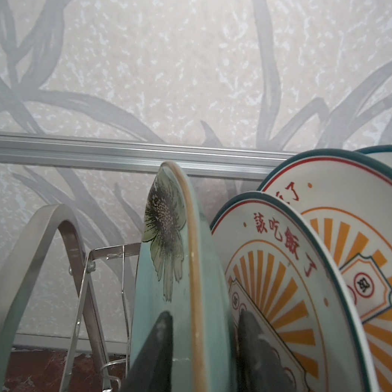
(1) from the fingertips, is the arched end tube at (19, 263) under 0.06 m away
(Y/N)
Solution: N
